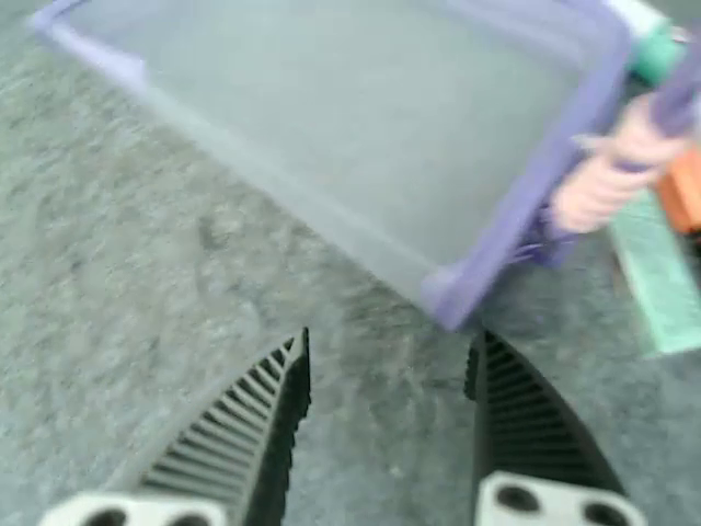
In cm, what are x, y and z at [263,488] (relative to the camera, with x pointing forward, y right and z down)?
(8.1, -1.4, 3.7)

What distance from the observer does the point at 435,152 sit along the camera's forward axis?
19.9 cm

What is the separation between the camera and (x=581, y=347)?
0.17 metres

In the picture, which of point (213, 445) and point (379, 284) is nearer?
point (213, 445)

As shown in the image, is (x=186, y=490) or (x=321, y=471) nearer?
(x=186, y=490)

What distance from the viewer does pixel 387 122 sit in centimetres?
20.7

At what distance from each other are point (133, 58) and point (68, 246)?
3.89 inches

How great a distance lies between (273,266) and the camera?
195mm

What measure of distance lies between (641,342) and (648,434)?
29 mm

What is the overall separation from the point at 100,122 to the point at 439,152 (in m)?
0.16

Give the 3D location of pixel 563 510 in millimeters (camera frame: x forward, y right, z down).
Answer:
(68, 30, 34)

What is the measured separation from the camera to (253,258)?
198 millimetres

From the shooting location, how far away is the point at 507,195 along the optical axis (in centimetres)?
18.8

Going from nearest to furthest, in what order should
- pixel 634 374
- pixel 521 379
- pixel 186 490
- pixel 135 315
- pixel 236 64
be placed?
pixel 186 490 < pixel 521 379 < pixel 634 374 < pixel 135 315 < pixel 236 64

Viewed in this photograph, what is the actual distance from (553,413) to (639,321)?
0.313 ft

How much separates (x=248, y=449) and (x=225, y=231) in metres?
0.13

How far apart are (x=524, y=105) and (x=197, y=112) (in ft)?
0.47

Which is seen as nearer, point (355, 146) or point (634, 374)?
point (634, 374)

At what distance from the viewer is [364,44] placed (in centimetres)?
22.2

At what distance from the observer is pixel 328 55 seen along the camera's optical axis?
224 millimetres

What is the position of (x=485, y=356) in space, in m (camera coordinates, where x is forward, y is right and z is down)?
(0.110, 0.031, 0.021)

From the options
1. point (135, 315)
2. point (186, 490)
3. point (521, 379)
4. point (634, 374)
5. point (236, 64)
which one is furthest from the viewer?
point (236, 64)

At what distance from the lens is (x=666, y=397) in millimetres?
157
